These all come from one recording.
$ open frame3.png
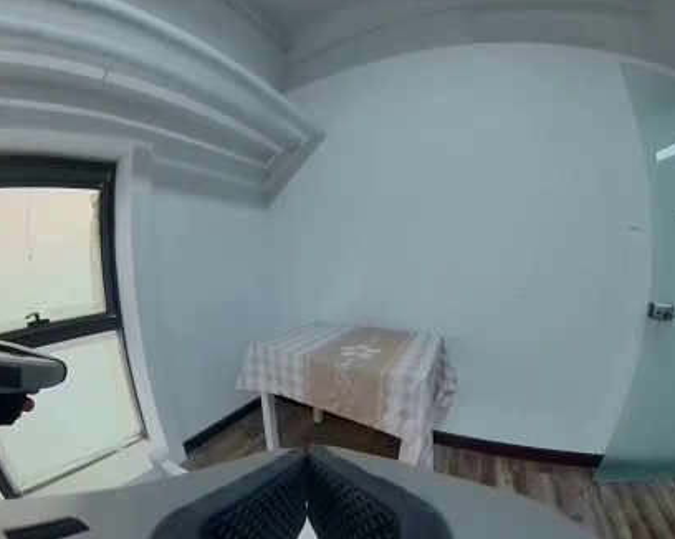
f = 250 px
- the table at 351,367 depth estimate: 0.86 meters
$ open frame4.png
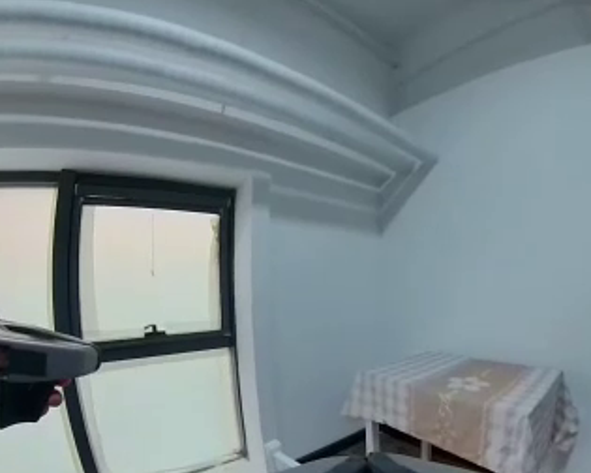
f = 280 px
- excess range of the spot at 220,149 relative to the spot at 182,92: 0.29 meters
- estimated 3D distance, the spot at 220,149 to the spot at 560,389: 2.08 meters
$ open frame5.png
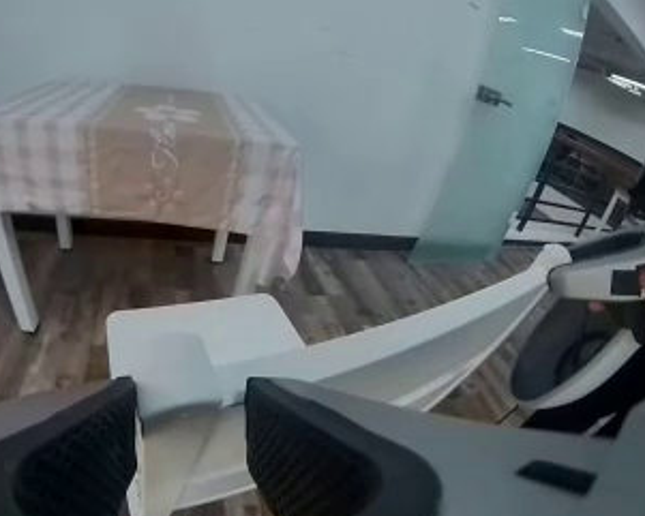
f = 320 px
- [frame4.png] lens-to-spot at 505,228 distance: 1.30 meters
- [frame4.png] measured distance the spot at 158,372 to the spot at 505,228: 2.09 meters
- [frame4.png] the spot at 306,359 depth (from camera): 1.60 meters
